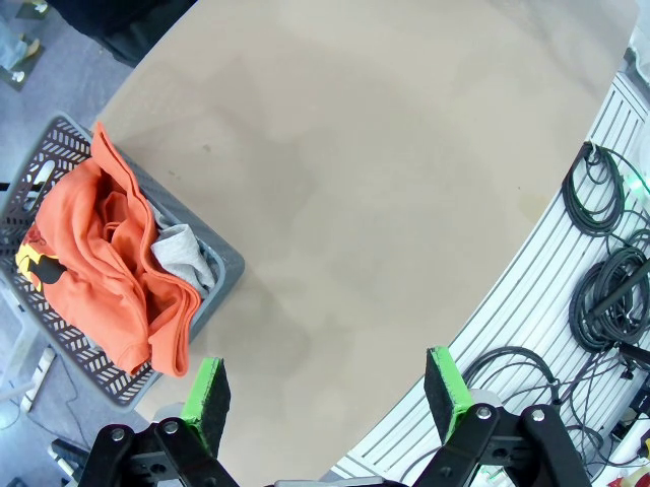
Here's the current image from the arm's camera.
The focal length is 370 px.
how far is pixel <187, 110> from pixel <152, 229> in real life 21.7 cm or so.
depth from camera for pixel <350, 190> Around 45.3 cm.
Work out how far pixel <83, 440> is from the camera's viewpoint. Estimated at 137.4 cm.
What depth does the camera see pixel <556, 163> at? Around 44.6 cm.
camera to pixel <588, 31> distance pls It's roughly 44.0 cm from the lens.
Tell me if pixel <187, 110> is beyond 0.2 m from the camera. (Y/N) Y
